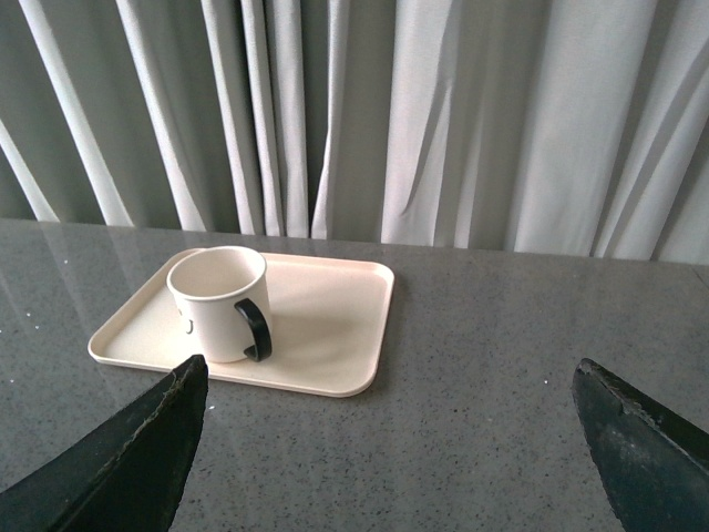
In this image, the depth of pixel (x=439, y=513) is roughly 31.1 cm.
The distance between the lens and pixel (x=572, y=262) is 60.6 cm.
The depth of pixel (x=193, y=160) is 64.5 cm.
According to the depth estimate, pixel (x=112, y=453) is 6.7 cm from the camera.
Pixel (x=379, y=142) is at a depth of 59.6 cm.
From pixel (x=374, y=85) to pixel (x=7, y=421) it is 51.9 cm.
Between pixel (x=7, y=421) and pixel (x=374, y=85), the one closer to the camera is pixel (x=7, y=421).
